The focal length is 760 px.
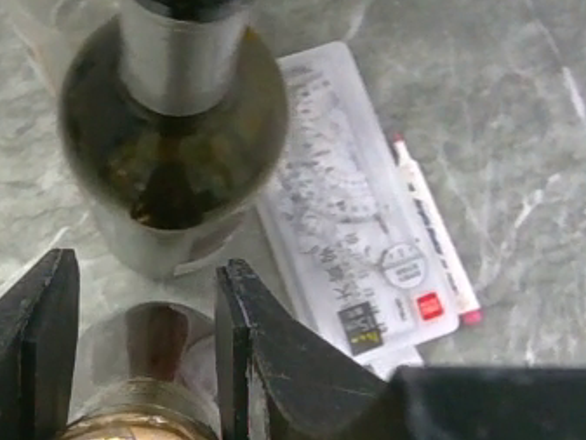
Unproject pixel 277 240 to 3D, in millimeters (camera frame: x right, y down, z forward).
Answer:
(-10, 11, 415)

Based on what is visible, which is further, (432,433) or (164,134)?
(164,134)

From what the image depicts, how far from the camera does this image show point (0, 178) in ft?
1.305

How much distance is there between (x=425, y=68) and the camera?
454 mm

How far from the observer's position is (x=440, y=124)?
17.70 inches

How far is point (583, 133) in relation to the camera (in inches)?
18.28

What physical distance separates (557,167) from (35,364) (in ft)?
1.324

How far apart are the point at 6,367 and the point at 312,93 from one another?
361 mm

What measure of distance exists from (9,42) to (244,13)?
12.24 inches

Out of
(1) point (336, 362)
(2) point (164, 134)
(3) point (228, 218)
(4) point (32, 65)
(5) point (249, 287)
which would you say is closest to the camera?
(1) point (336, 362)

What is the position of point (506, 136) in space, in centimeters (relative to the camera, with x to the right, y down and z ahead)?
(12.1, -4.9, 45.5)

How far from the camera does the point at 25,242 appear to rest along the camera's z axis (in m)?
0.394

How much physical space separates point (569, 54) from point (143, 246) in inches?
12.18

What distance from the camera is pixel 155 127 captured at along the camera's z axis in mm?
202

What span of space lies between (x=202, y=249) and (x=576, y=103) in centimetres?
27.3

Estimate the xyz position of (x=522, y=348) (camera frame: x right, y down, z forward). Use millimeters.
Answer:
(122, 69, 435)

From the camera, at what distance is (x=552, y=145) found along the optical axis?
0.459 meters

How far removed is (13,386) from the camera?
0.092 meters

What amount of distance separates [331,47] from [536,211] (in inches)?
5.84

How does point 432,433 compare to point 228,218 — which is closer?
point 432,433

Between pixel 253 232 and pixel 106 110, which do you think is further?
pixel 253 232

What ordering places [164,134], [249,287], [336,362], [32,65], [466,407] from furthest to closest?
[32,65], [164,134], [249,287], [336,362], [466,407]

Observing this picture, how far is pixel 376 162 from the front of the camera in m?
0.435
